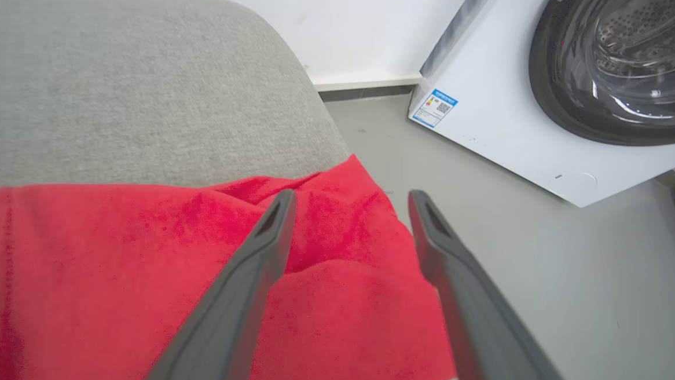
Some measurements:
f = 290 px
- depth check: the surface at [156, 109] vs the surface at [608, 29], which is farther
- the surface at [608, 29]
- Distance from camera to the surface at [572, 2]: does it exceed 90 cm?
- no
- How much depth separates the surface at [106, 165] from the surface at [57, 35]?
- about 3.6 cm
